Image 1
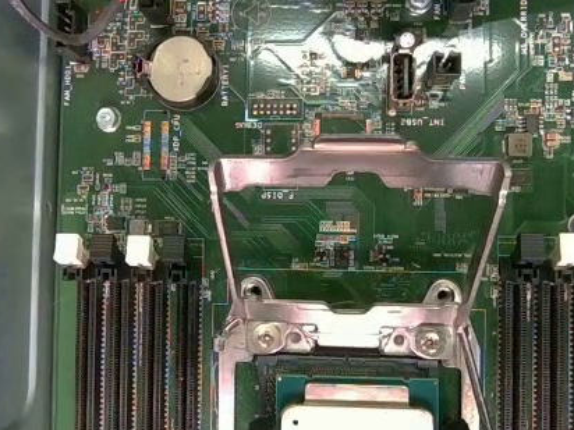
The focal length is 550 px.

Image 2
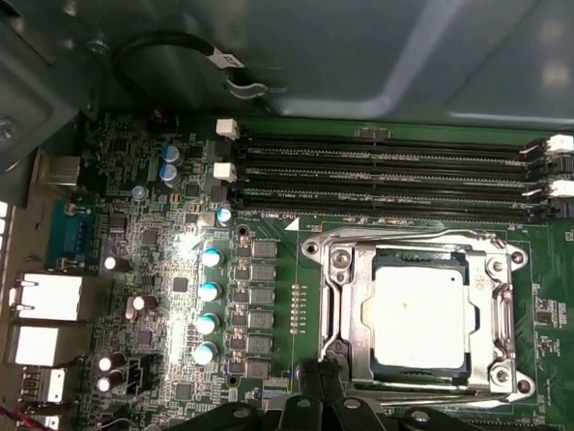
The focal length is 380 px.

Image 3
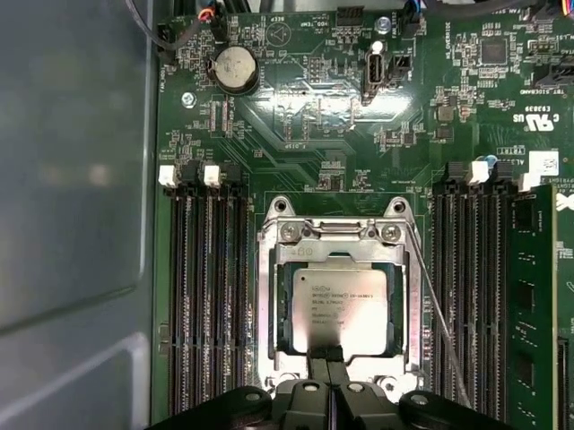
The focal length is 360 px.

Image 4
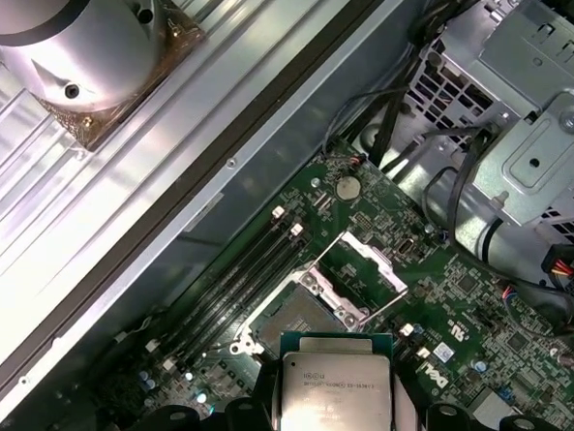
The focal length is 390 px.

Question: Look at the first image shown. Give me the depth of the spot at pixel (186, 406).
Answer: around 6.4 in

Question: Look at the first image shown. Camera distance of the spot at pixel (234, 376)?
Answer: around 6.4 in

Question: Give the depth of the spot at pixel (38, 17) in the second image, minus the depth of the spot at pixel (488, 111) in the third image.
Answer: -2.2 in

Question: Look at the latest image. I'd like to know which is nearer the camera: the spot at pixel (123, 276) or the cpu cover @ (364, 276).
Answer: the spot at pixel (123, 276)

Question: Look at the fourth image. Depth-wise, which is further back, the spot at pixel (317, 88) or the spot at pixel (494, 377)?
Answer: the spot at pixel (494, 377)

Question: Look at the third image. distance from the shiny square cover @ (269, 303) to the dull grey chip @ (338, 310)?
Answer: around 1.3 in

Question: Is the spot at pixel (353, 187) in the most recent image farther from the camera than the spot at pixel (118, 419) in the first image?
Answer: yes

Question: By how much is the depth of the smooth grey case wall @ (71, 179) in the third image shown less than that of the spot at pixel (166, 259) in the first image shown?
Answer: 1.3 in

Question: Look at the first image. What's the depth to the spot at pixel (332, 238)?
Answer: around 6.4 in

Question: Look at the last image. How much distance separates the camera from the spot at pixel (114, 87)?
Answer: around 13.6 in

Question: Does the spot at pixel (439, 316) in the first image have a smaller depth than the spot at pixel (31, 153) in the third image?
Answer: no

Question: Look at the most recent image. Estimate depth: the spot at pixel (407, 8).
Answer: around 9.2 in

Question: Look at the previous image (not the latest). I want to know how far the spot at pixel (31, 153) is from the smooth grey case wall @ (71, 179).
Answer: around 0.7 in

